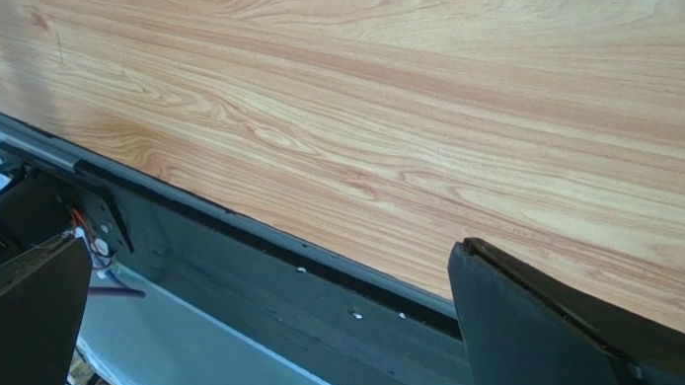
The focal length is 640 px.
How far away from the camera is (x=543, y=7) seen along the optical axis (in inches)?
7.82

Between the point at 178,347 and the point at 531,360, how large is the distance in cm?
60.4

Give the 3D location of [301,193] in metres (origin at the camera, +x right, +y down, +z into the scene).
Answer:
(-0.023, 0.001, 0.344)

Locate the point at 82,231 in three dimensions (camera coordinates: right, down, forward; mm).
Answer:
(-246, 37, 579)

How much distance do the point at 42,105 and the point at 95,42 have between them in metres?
0.148

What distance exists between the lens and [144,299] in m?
0.626

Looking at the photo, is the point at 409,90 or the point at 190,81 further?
the point at 190,81

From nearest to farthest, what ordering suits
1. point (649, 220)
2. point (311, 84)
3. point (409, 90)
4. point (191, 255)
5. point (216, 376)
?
point (649, 220), point (409, 90), point (311, 84), point (191, 255), point (216, 376)

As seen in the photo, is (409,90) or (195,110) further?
(195,110)

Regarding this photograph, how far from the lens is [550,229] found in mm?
256

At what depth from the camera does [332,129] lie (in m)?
0.296

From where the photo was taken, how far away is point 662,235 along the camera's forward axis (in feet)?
0.747

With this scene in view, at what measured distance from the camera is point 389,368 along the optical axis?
40.1cm

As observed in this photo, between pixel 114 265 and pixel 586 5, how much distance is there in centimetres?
52.7

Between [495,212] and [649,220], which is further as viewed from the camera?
[495,212]

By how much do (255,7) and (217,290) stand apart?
0.273 m

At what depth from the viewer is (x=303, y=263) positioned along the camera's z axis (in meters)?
0.392

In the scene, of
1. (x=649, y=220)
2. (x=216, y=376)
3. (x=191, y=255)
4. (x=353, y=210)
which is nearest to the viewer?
(x=649, y=220)

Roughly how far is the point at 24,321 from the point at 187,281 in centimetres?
42.2

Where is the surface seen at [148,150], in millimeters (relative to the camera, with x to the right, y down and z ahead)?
(-134, -29, 426)

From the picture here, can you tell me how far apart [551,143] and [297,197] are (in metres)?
0.156

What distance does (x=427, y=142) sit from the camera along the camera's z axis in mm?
264

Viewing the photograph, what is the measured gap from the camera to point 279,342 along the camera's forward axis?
1.566ft
